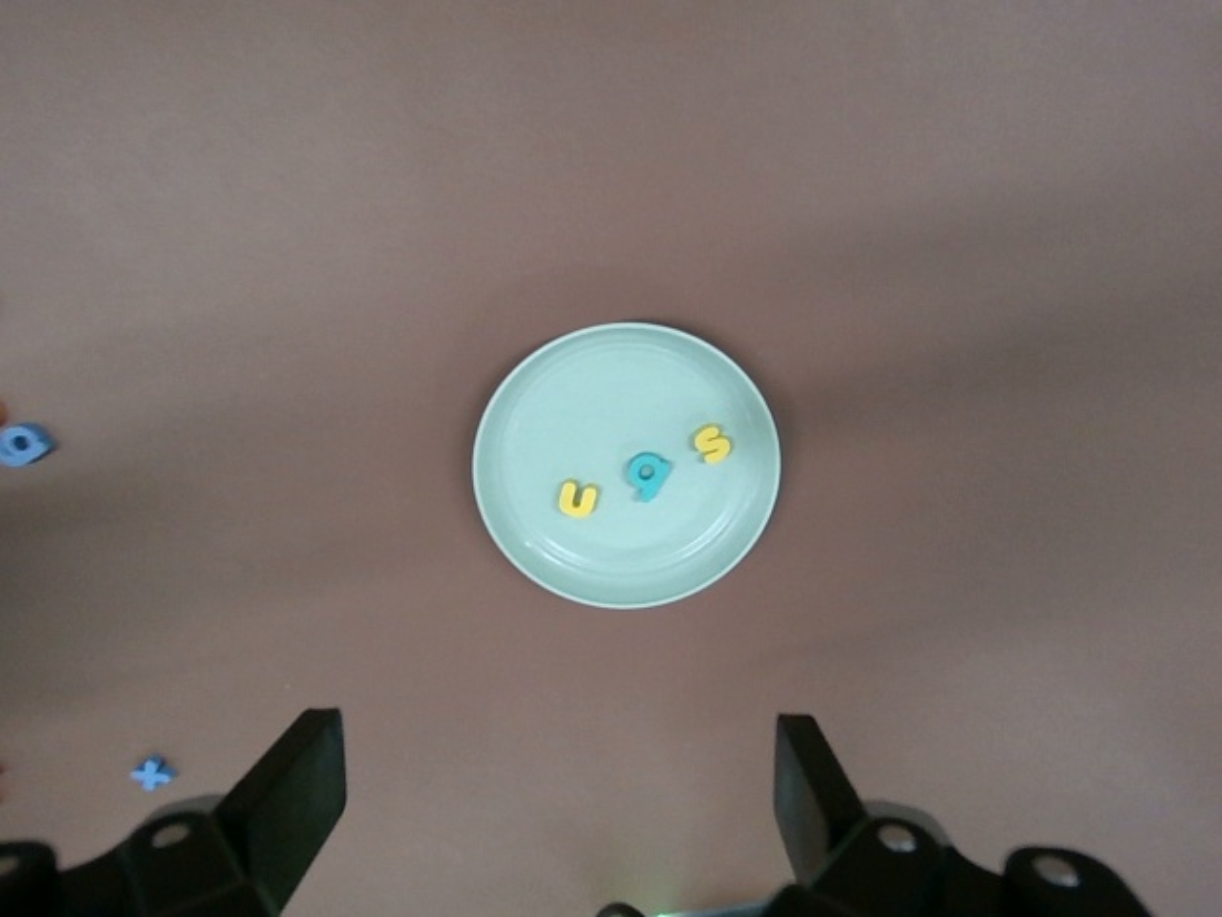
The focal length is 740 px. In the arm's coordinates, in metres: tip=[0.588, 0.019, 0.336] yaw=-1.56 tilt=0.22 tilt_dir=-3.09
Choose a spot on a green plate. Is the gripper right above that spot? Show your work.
Green plate: pixel (608, 392)
Where the gripper would land: (588, 385)
Offset right in the picture ≈ 0.012 m
Offset up in the picture ≈ -0.004 m
Picture right, in the arm's axes = (cos(yaw), sin(yaw)) = (cos(-1.56), sin(-1.56)) = (0.011, -1.000)
Picture up, in the arm's axes = (-sin(yaw), cos(yaw)) = (1.000, 0.011)
Move = offset right * picture right + offset up * picture up = 0.012 * (0.011, -1.000) + (-0.004) * (1.000, 0.011) = (-0.004, -0.012) m
New position = tip + move = (0.588, 0.019) + (-0.004, -0.012) = (0.584, 0.007) m
Distance to move = sqrt((-0.004)^2 + (-0.012)^2) = 0.013 m
Lined up (within 0.02 m)? 0.013 < 0.02, so yes
